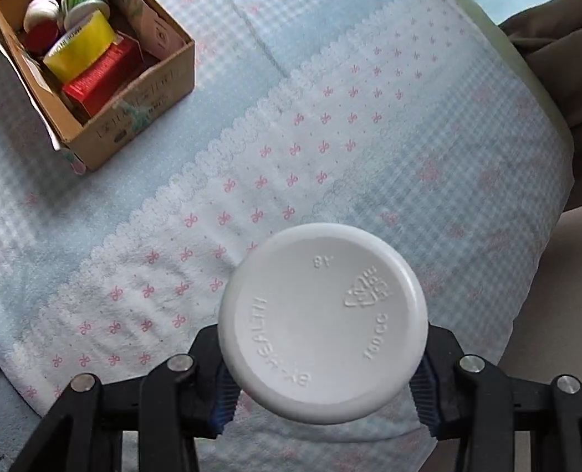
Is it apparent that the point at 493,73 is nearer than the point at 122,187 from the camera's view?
No

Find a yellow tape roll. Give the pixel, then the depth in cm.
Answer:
[82,47], 28.8 cm

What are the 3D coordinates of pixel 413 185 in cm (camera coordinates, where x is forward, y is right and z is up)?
(44.0, 16.7, 6.8)

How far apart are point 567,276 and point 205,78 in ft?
2.645

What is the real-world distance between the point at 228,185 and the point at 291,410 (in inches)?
13.69

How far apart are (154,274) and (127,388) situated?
311mm

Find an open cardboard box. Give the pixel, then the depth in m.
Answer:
(140, 94), 0.297 m

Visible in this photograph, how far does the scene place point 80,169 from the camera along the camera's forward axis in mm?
327

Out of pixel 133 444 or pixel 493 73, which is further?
pixel 493 73

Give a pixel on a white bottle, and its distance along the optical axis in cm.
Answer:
[323, 326], 7.2 cm

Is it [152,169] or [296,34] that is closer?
[152,169]

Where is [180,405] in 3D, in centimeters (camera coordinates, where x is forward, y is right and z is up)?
(6.6, -2.5, -3.8)

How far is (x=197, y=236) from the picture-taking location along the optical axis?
37.4 centimetres

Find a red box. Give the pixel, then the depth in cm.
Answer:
(104, 83), 33.2 cm

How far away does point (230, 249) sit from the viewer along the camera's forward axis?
383 mm

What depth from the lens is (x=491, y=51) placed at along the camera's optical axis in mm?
506

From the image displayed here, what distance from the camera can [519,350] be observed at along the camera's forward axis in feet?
1.853

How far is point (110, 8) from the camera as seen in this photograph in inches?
14.14

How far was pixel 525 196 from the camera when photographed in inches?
19.30

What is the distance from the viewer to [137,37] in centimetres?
36.3

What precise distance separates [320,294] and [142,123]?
0.365 meters
